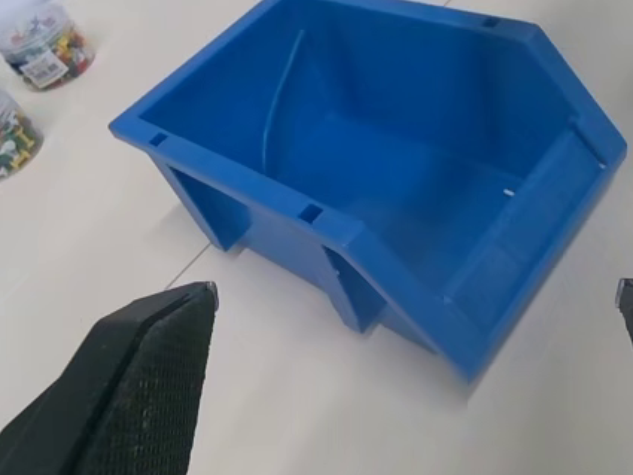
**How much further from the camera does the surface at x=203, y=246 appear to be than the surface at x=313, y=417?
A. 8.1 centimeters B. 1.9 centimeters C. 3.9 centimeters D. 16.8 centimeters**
A.

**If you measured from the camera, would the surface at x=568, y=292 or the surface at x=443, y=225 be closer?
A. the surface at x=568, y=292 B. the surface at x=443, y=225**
A.

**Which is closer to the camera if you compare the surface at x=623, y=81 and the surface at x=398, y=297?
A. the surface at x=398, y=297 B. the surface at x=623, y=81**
A.

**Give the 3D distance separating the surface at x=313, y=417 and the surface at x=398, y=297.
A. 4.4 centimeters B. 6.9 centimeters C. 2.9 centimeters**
B.

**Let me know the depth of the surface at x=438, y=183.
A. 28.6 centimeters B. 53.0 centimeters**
A.

